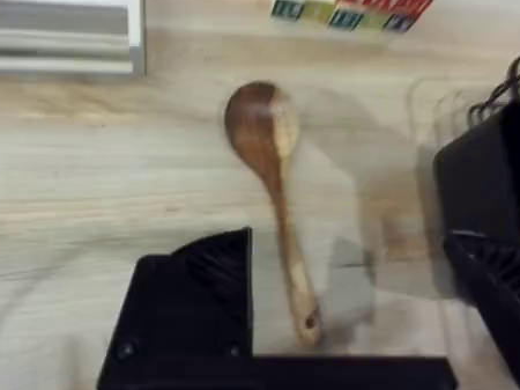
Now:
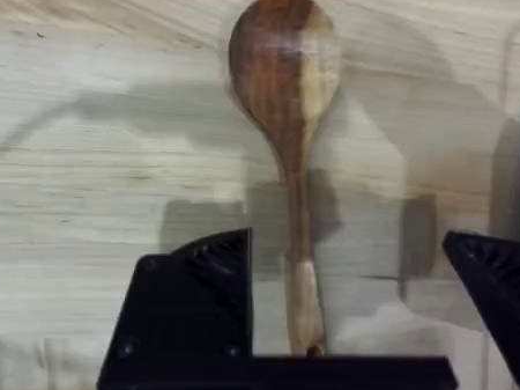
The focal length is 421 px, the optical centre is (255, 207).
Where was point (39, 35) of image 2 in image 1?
[103, 125]
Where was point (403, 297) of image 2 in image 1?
[373, 279]
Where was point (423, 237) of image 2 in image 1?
[378, 233]
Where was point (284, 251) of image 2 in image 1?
[277, 252]
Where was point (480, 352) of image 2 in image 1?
[439, 317]
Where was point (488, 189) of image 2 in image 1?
[417, 194]
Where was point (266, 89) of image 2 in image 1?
[251, 142]
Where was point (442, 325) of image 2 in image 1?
[406, 298]
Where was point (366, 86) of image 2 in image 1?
[318, 134]
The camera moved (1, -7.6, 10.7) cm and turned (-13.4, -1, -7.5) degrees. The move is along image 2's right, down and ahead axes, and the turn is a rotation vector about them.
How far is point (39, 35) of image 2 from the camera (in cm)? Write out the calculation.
Match in image 1: (103, 125)
Lens distortion: small
With the camera's turn undone = (103, 125) rotated by (13.4, 1, 7.5) degrees = (119, -4)
Shift in x = 119 - 39 = 80 px
Pixels from centre = 119 - 255 = -136 px
Depth = (focal length * move right - pixels from centre * move ahead) / shift = (421 * 1 - (-136) * 10.7) / 80 = (421 - (-1455.2)) / 80 = 1876.2 / 80 = 23.5 cm
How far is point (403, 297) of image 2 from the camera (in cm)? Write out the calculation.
Match in image 1: (373, 279)
Lens distortion: small
With the camera's turn undone = (373, 279) rotated by (13.4, 1, 7.5) degrees = (375, 195)
Shift in y = 195 - 297 = -102 px
Pixels from centre = 195 - 207 = -12 px
Depth = (focal length * move down - pixels from centre * move ahead) / shift = (421 * (-7.6) - (-12) * 10.7) / (-102) = (-3199.6 - (-128.4)) / (-102) = -3071.2 / (-102) = 30.1 cm
